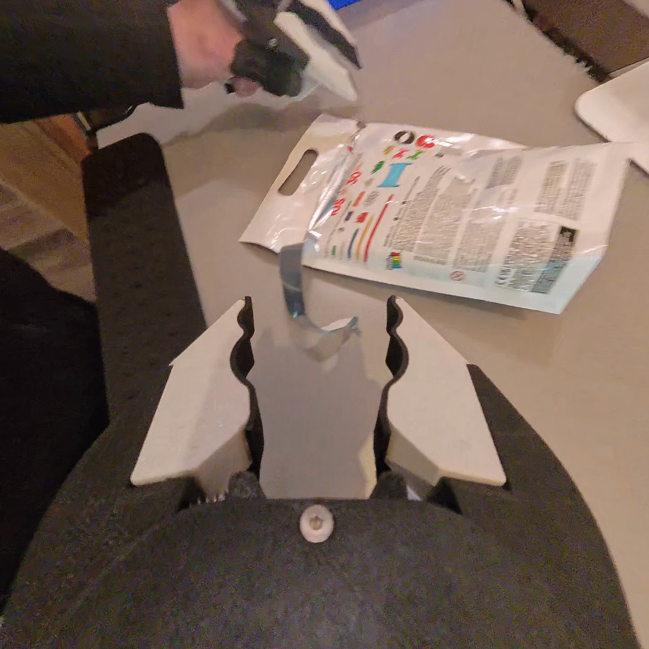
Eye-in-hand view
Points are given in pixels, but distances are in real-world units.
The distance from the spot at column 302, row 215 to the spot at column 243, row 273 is 89 millimeters.
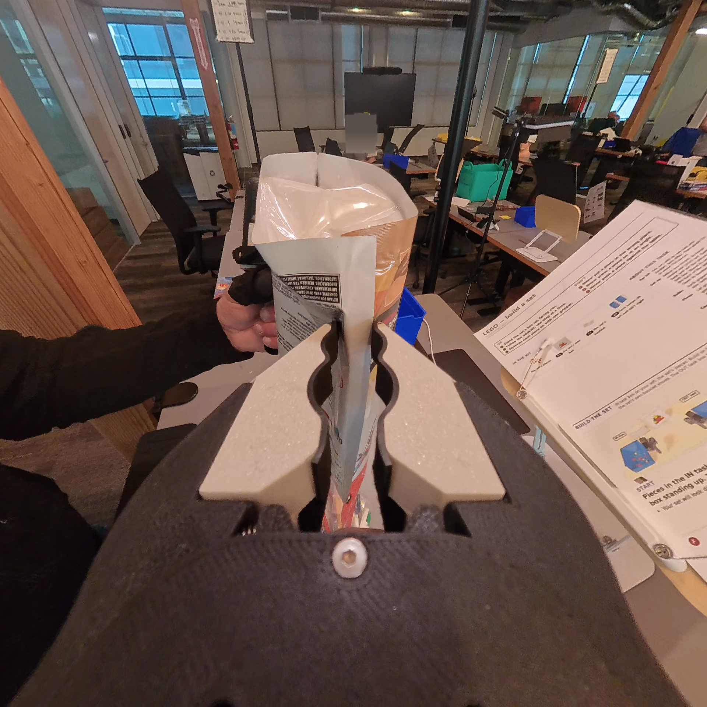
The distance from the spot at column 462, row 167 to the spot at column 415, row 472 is 3538 millimeters.
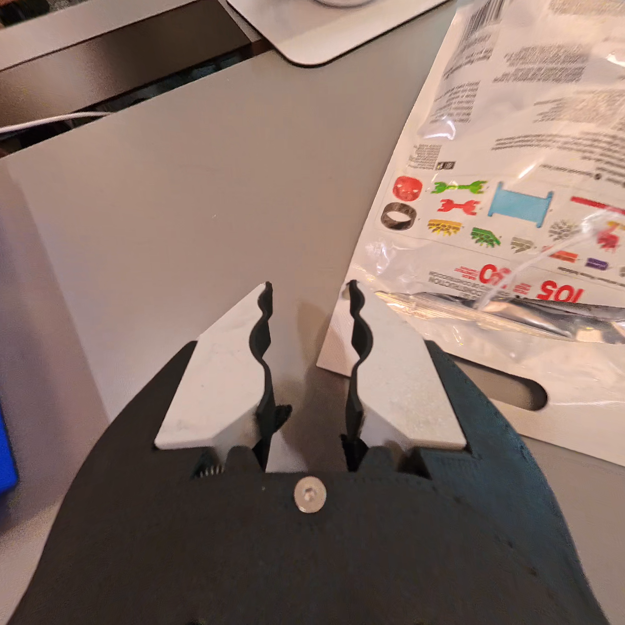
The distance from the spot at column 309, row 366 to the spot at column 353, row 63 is 292 millimeters.
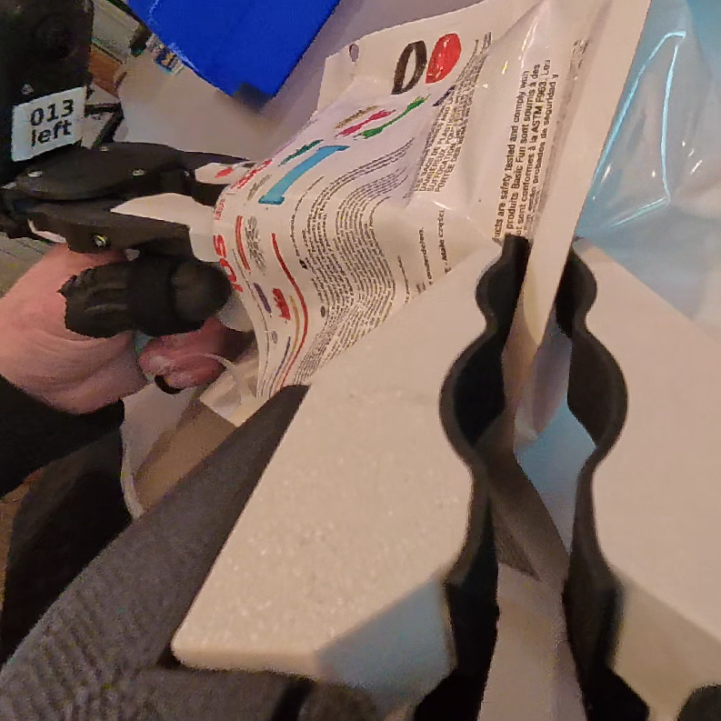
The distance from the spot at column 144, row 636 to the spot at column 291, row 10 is 590 millimeters.
